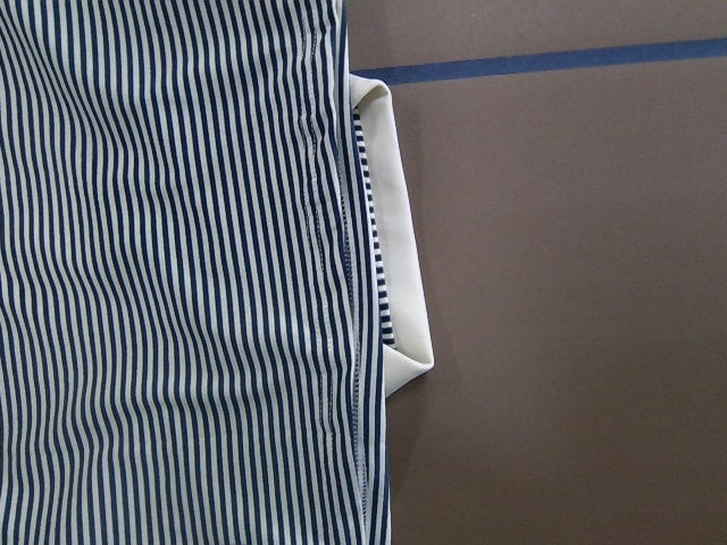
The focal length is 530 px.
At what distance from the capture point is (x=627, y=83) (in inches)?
11.42

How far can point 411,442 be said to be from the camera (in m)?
0.296

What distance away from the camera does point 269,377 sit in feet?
0.958

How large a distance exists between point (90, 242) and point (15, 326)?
0.069 meters

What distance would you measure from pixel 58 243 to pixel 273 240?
0.124 meters

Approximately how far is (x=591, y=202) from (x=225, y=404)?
9.18 inches

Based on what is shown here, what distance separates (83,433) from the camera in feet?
0.980

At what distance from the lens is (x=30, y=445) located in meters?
0.302

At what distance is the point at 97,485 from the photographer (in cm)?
29.6

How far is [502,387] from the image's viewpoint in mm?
294

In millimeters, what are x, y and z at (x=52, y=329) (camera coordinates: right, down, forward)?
(-181, 34, 304)

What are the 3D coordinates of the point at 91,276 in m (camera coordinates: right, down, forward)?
(-0.156, 0.003, 0.300)

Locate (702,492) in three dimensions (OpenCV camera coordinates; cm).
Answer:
(18.7, 12.3, 29.0)

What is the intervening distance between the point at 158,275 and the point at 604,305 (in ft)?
0.814

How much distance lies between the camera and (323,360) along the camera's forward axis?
287mm

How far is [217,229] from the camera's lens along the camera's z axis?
0.962 ft

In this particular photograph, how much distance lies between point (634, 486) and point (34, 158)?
1.268ft

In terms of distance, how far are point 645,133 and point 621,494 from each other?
7.92 inches
